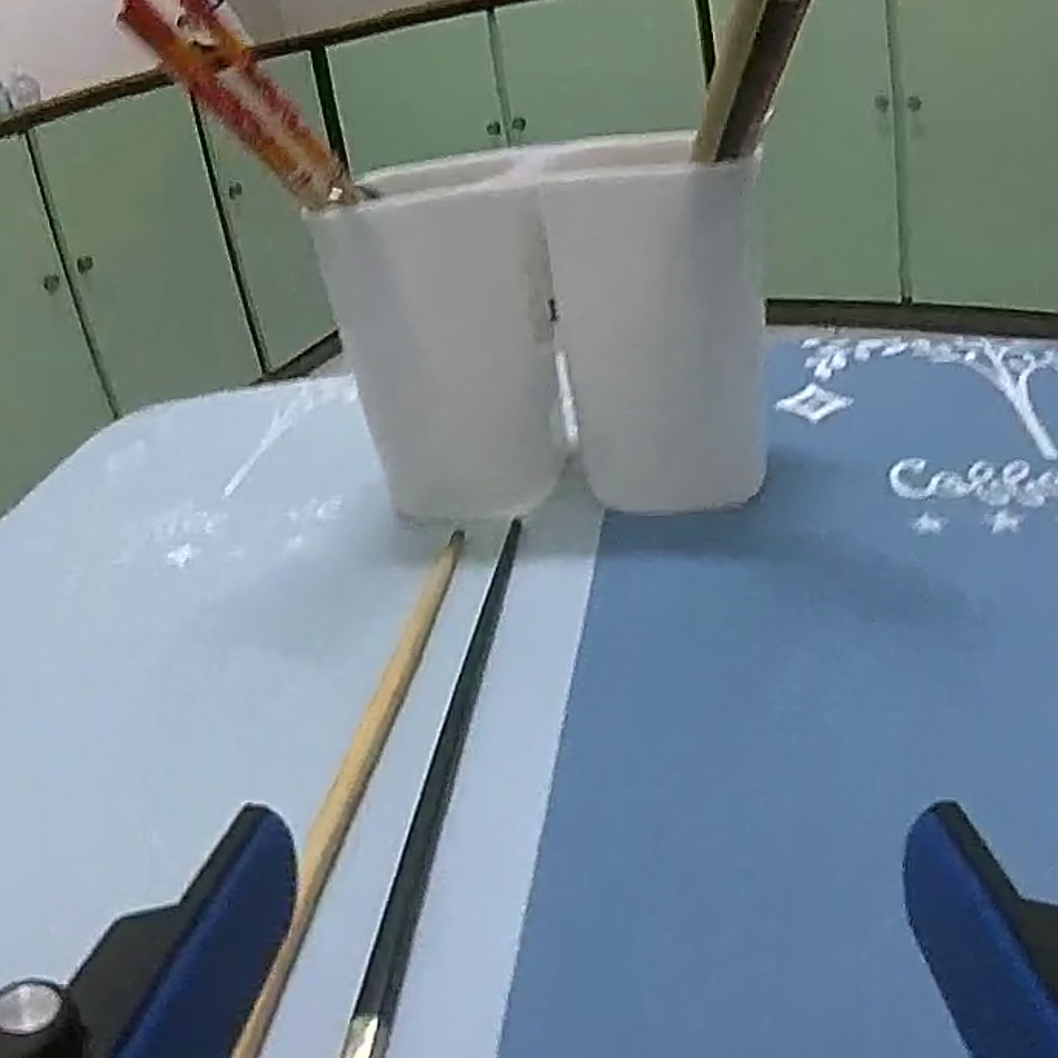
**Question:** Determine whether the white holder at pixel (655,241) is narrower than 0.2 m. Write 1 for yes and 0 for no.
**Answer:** 1

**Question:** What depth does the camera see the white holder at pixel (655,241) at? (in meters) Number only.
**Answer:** 0.273

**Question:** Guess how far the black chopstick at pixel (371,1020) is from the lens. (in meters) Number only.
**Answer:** 0.173

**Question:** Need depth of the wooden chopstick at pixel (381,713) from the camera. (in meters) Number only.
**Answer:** 0.254

